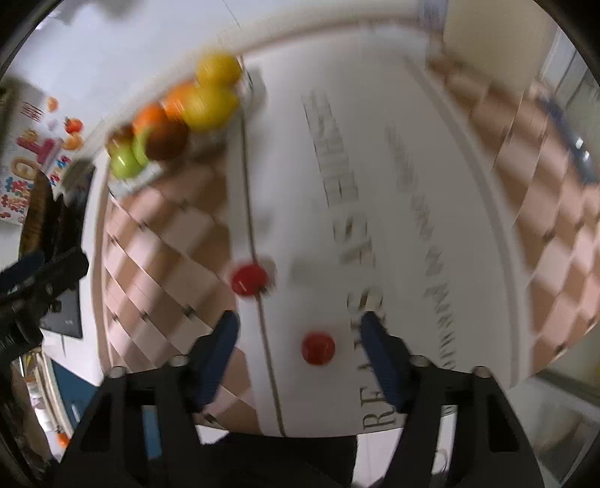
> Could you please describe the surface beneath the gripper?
It is a table covered with a cloth that has a brown and pink checked pattern and a pale panel with printed lettering.
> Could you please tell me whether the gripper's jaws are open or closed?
They are open.
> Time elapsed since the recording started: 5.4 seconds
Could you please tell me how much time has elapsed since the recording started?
5.4 seconds have elapsed since the recording started.
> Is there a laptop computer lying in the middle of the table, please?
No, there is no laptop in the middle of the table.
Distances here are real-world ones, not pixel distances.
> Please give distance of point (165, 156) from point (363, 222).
Point (165, 156) and point (363, 222) are 21.2 centimeters apart.
